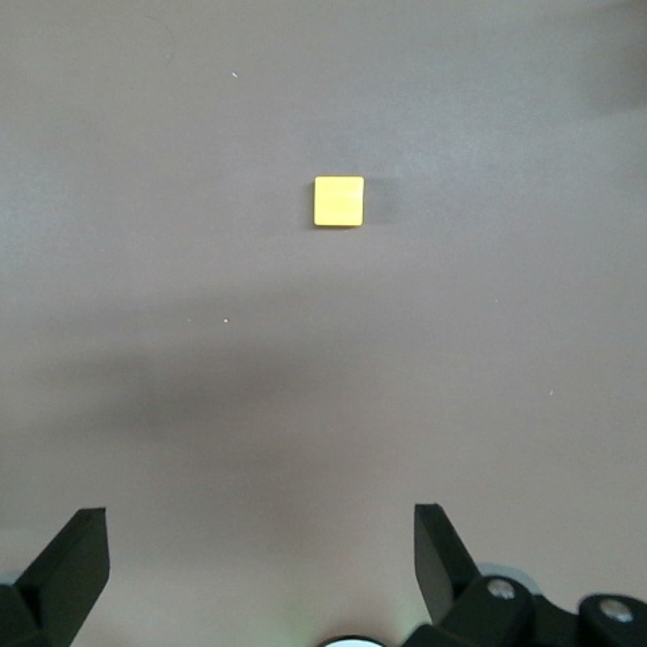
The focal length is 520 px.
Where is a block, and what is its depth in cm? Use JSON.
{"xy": [339, 201], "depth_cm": 54.2}
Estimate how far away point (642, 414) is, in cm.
59.7
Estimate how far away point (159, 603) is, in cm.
72.2
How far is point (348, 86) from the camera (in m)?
0.56
